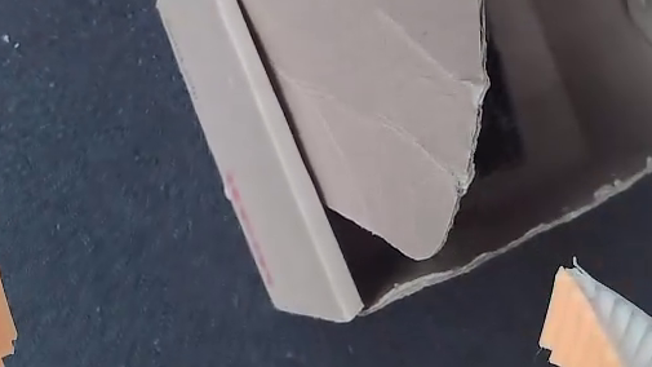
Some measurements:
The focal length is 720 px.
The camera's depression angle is 72 degrees.
